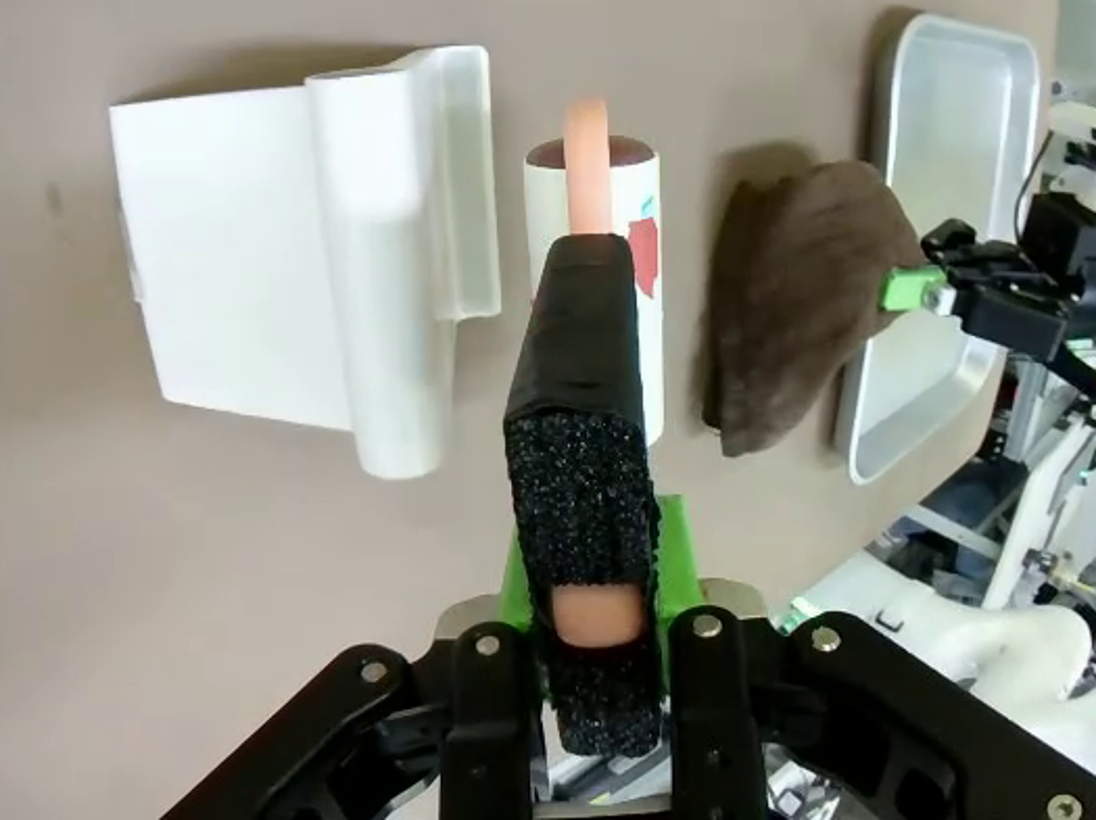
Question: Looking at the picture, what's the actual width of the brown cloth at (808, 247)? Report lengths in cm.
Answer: 9.7 cm

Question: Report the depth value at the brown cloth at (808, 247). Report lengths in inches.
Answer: 14.9 in

